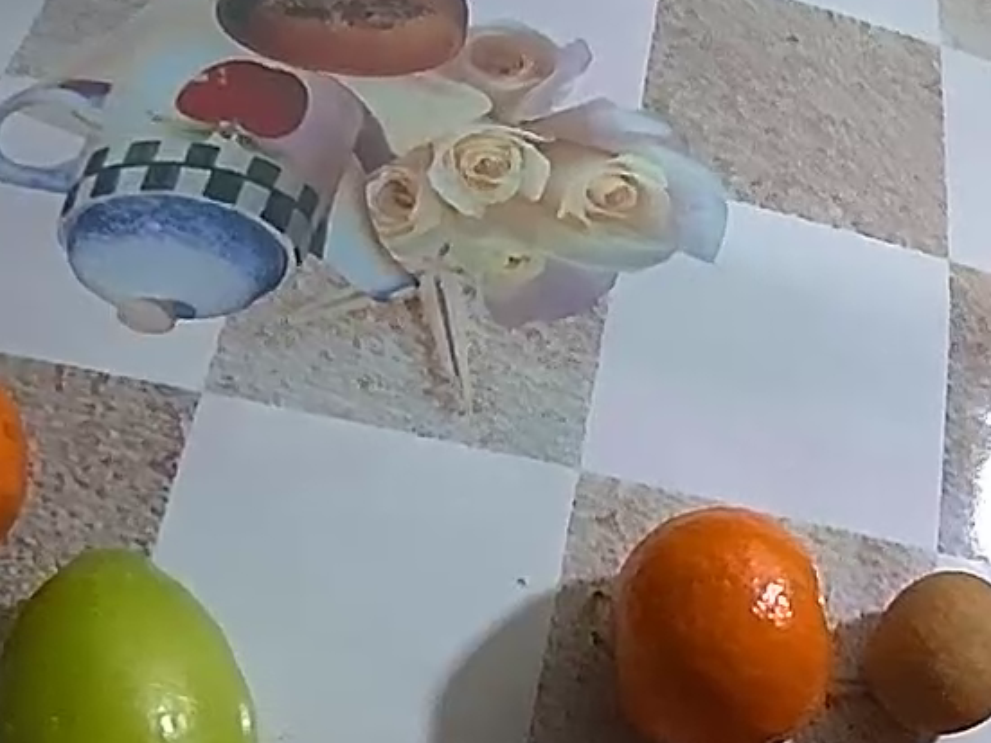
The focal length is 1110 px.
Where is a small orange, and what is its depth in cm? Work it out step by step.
Pixel: (713, 614)
Edge pixels: (614, 644), (827, 623)
Size in pixels = √((827 - 614)² + (644 - 623)²) = 214 px
Physical size ≈ 3.0 cm
Depth = focal length · physical size / size in pixels = 1110 · 3.0 / 214 = 15.6 cm
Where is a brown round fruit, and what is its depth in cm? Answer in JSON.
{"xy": [943, 653], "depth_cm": 15.8}
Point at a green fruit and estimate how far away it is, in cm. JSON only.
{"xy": [124, 727], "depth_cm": 13.6}
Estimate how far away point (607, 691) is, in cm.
17.6
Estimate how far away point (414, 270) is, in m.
0.197
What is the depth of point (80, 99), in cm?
20.7
